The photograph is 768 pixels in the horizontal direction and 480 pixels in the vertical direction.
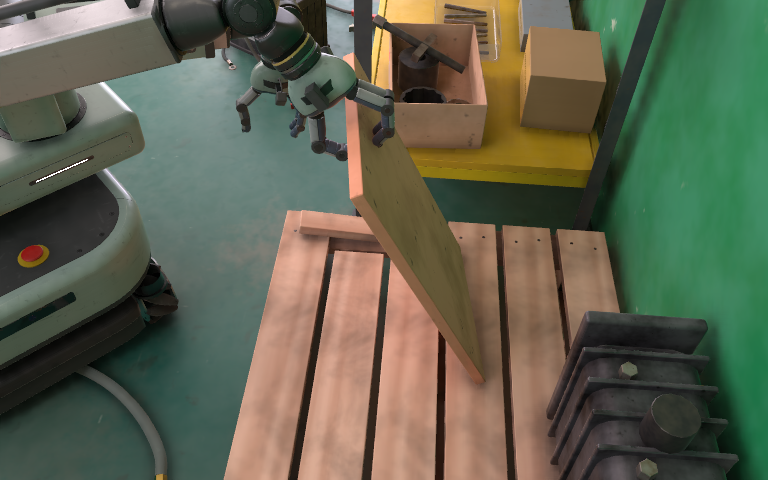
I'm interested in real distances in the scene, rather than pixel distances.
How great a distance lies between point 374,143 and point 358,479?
497 millimetres

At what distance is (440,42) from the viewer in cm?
157.8

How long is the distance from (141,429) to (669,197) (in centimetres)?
96.8

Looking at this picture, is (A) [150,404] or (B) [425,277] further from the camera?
(A) [150,404]

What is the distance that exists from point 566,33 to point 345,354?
84.7 centimetres

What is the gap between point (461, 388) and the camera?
1.14m

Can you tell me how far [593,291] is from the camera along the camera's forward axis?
1285 millimetres

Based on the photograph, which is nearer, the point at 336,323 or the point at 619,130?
the point at 336,323

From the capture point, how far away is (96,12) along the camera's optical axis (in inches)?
32.24

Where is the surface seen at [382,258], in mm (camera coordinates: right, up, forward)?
(-3, -35, 1327)

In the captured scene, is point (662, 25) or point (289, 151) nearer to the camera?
point (662, 25)

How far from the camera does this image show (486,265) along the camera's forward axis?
1.32 metres

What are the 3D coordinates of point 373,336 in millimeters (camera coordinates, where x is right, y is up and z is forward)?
(-18, -168, 1205)

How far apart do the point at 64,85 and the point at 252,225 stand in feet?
2.36

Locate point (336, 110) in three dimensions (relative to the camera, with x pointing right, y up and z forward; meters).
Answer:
(-0.125, 0.342, 1.831)

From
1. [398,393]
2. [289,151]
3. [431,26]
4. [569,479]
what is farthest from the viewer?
[289,151]

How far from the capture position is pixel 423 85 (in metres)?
1.52

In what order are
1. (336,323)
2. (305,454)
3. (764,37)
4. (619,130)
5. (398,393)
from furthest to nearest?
1. (619,130)
2. (336,323)
3. (398,393)
4. (305,454)
5. (764,37)

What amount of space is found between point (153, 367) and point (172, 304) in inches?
4.75

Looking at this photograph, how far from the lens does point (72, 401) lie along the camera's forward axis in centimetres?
123.8

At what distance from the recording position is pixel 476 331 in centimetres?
121.8

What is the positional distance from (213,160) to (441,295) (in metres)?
0.87

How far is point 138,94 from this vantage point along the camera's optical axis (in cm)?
185.8
